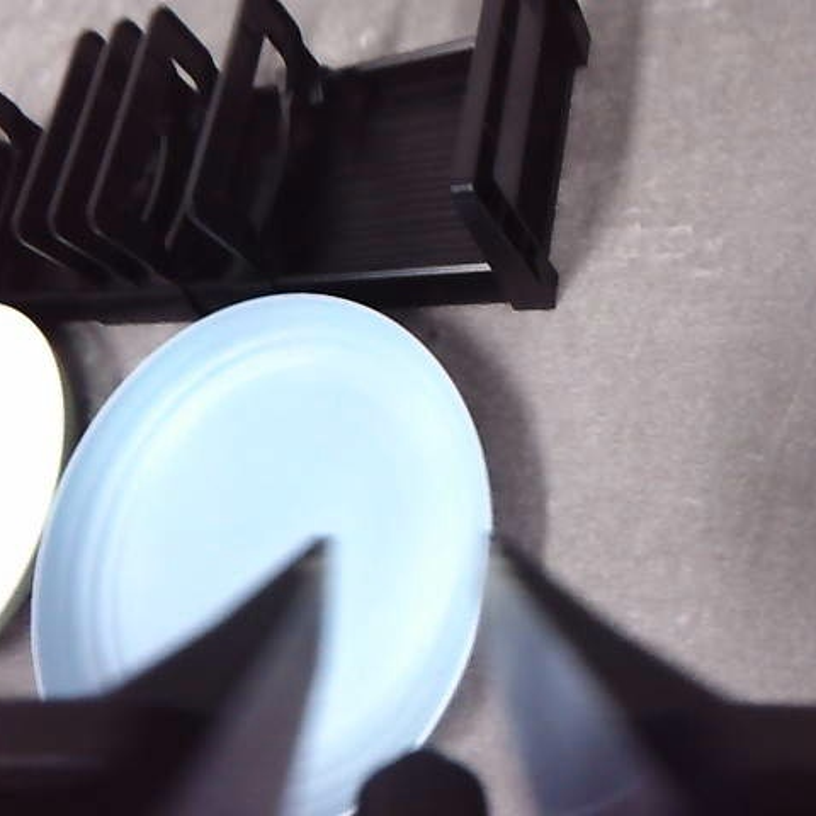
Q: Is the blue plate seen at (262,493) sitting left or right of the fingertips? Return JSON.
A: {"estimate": "left"}
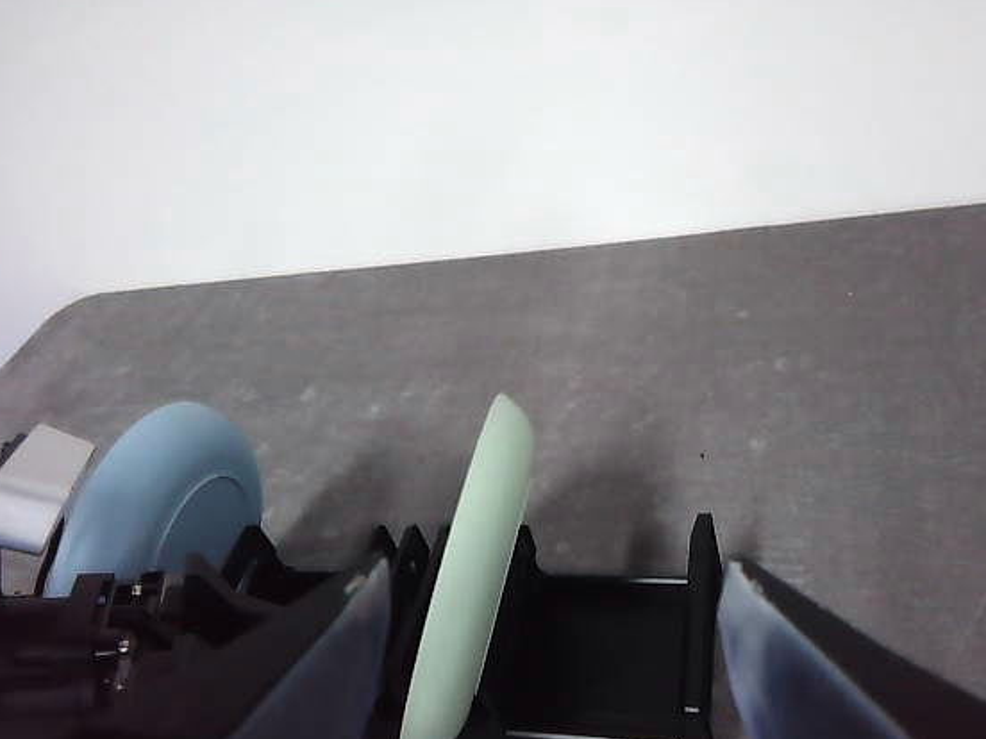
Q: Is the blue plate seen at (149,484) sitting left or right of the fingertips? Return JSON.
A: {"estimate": "left"}
